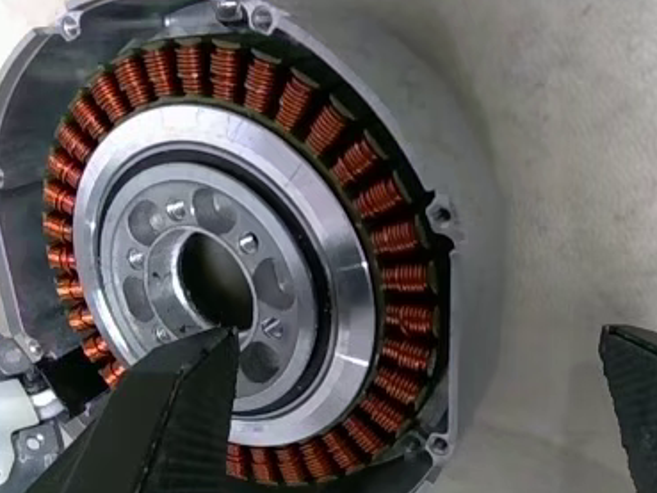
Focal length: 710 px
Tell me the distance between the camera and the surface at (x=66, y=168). 11.9 cm
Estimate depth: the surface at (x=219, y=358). 9.6 cm
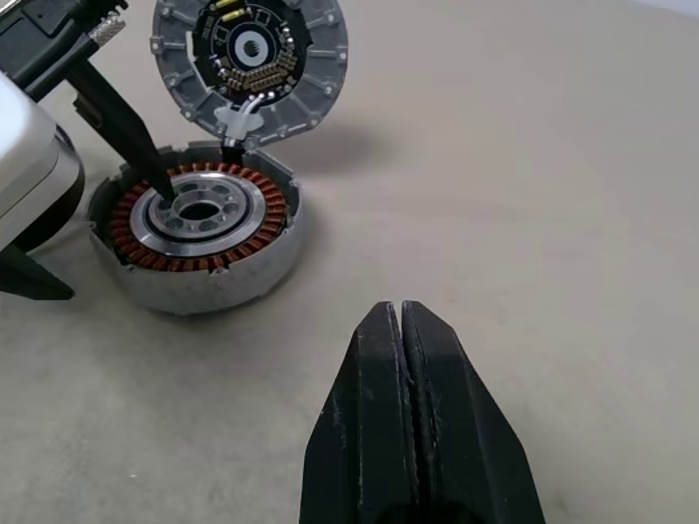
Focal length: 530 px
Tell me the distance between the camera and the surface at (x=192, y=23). 21.8 cm
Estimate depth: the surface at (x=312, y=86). 23.1 cm
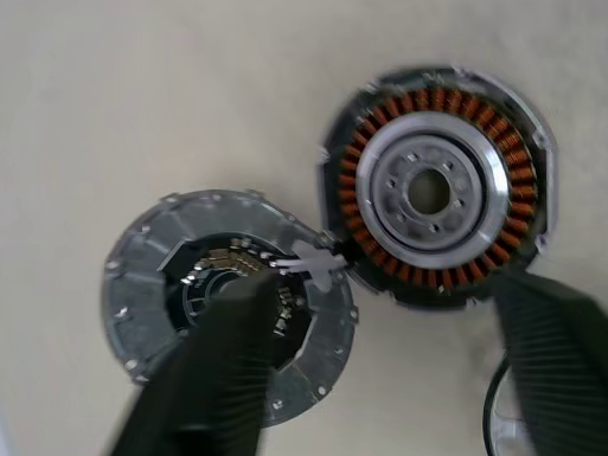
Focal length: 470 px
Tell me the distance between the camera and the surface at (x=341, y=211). 19.4 cm
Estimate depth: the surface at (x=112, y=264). 16.3 cm
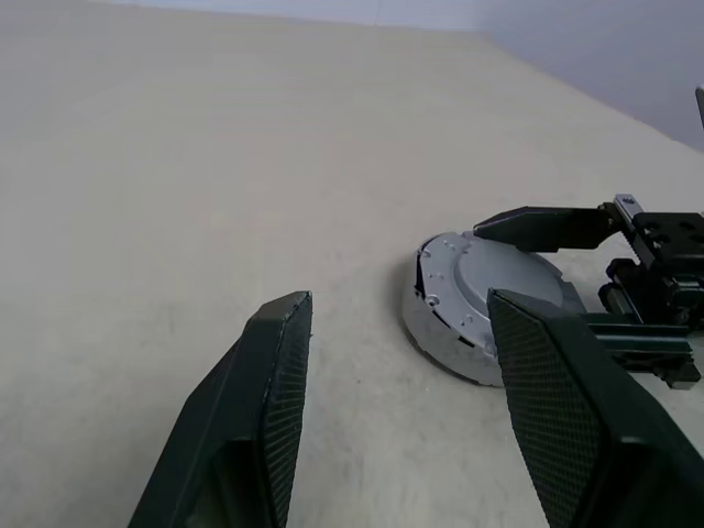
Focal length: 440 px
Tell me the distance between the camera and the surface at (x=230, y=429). 6.1 cm
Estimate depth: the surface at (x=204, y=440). 6.0 cm
